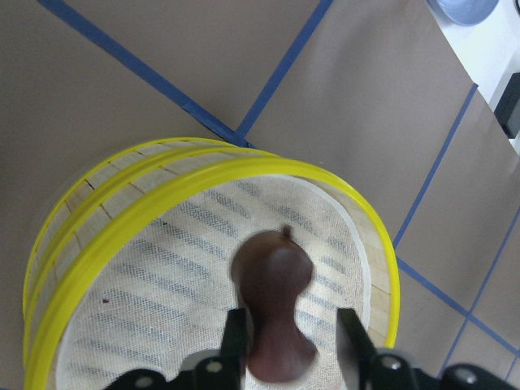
### How far is the steamer located at 203,174 from my fingertips, in centimetres? A rough figure will do.
Roughly 8 cm

### Tell me how the hand must move, in its own frame, to be at the bun located at 271,292. Measure in centimetres. A rough figure will do.
Left 1 cm; up 2 cm; back 0 cm

